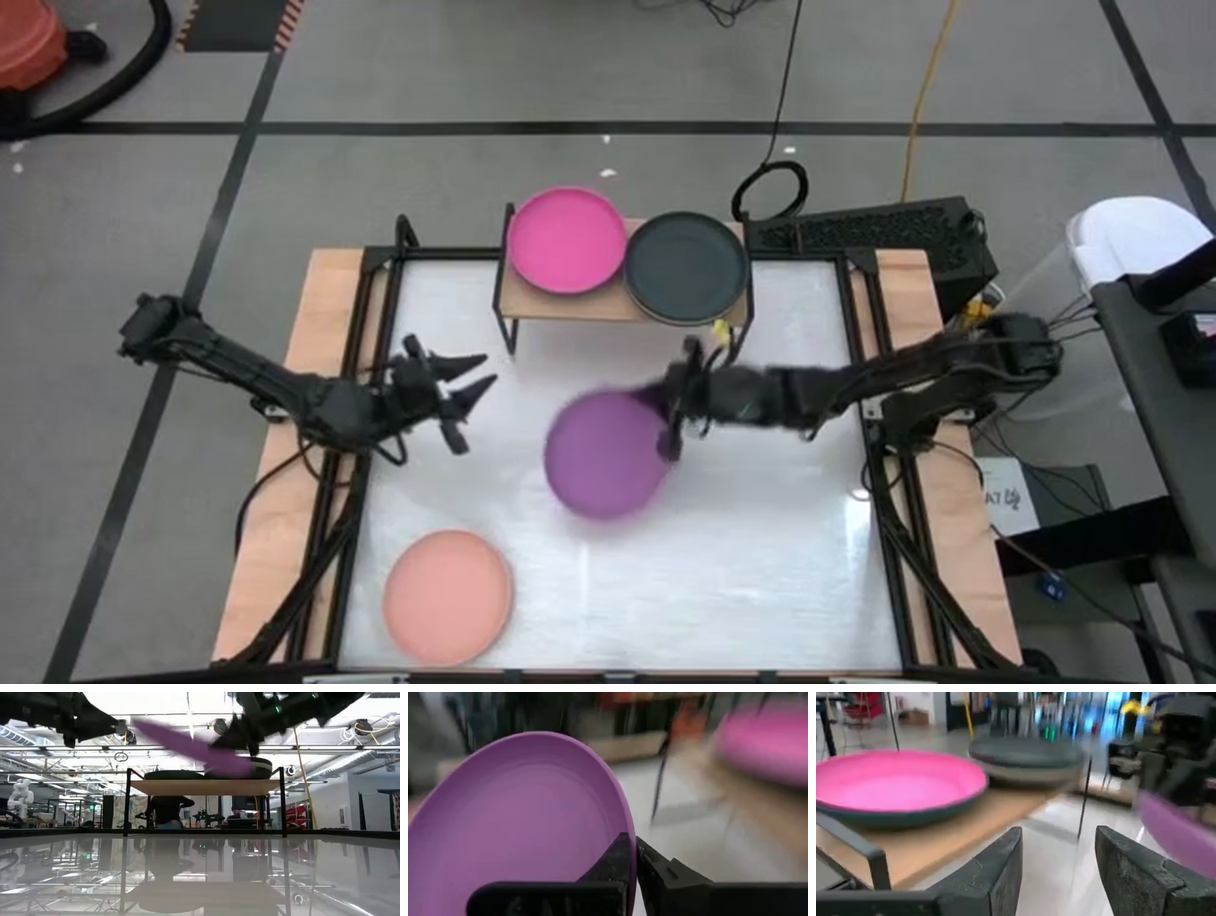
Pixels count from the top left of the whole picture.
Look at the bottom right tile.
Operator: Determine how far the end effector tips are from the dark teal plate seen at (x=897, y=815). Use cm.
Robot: 19.4 cm
